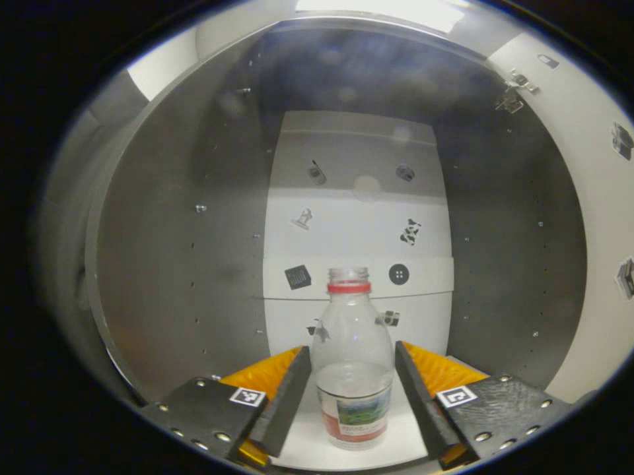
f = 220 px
Q1. Work out how far the bottle at pixel (353,369) is from the camera's viewpoint. Measure in metres. Tell me briefly.
A1. Somewhere near 0.105 metres.

Q2. Please verify whether the lens is less than 0.29 metres from the open cabinet at pixel (195,231).
A2. Yes

Q3. From this vantage point, how far off is the spot at pixel (384,182)? Measure in metres. Answer in a sentence.
A3. I'd estimate 0.393 metres.

Q4. What's the camera depth reading for the spot at pixel (213,291)? Measure in metres. Tell me briefly.
A4. Around 0.174 metres.

Q5. Is distance camera to the spot at pixel (285,276) smaller than 0.7 metres?
A5. Yes

Q6. Give the depth of the spot at pixel (248,317) relative to the camera. Measure in metres. Tell me briefly.
A6. Approximately 0.257 metres.

Q7. Checking: how far is the spot at pixel (413,266) from my camera right now? Measure in metres. Tell me briefly.
A7. Around 0.355 metres.

